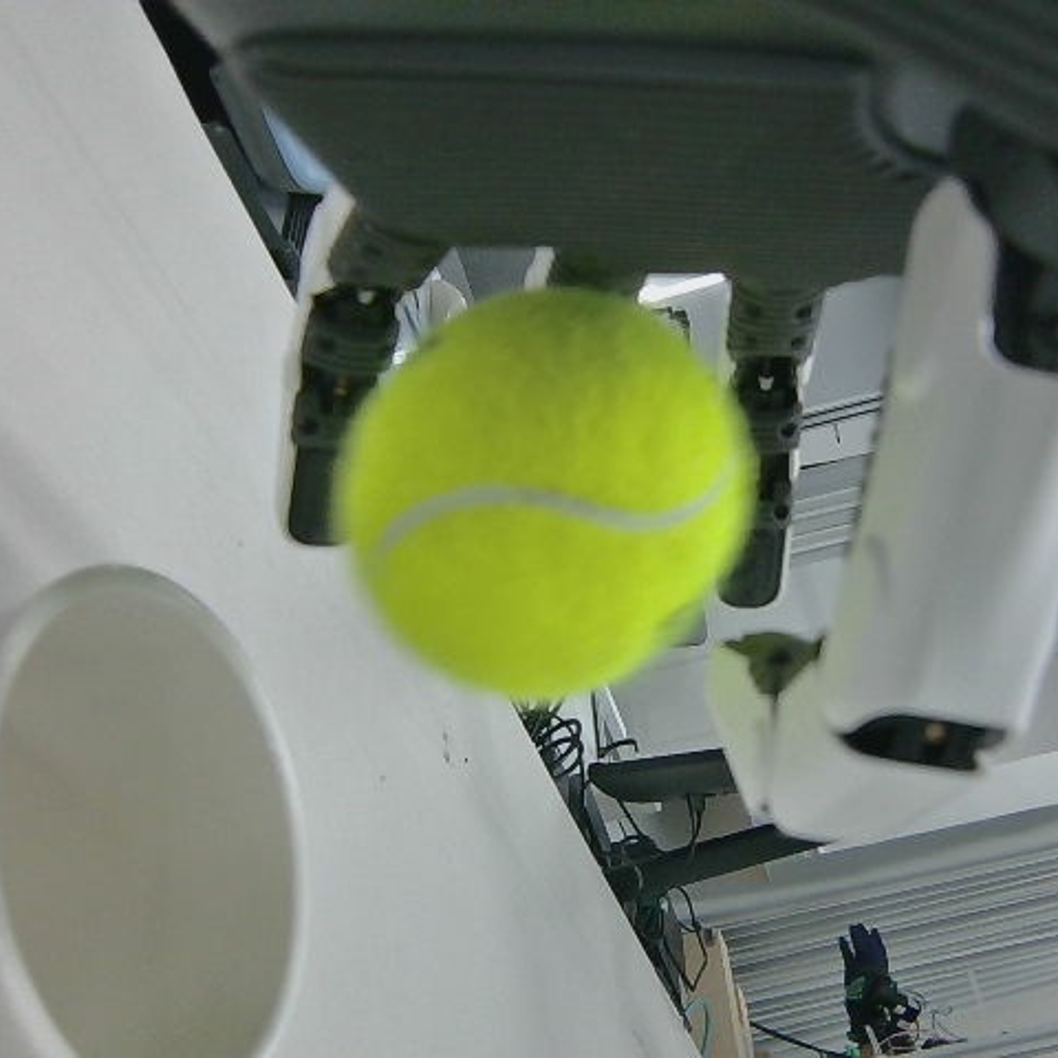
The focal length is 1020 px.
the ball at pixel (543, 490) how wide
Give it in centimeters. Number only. 5.3
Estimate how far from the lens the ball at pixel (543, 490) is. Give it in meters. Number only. 0.118
